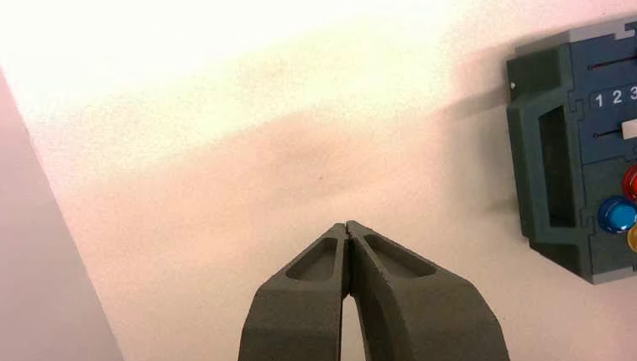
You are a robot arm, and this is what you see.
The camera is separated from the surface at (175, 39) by 36 centimetres.
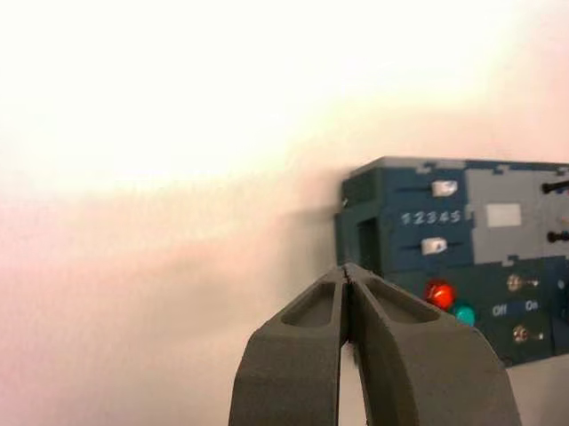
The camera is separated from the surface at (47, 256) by 36 centimetres.
